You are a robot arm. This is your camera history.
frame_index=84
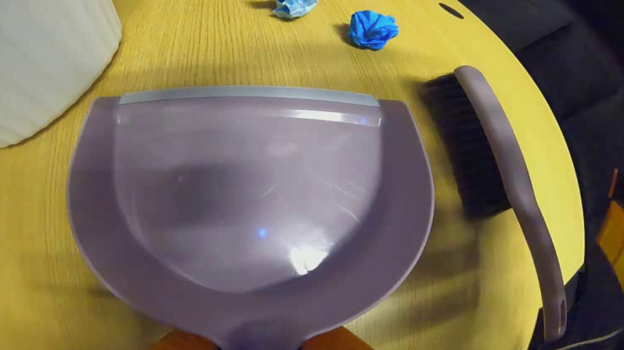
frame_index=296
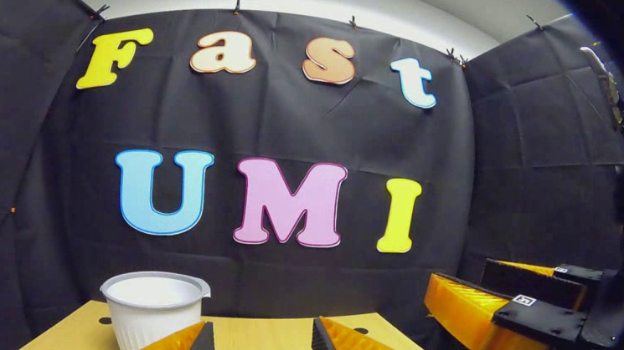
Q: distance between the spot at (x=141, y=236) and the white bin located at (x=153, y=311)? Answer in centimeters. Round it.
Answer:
38
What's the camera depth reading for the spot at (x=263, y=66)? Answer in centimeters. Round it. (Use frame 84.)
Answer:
20
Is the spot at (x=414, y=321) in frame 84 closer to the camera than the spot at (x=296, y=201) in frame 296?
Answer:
yes
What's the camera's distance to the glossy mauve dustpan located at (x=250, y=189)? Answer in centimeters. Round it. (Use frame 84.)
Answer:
15
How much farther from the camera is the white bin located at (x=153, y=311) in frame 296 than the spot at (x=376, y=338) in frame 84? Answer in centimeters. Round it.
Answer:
10
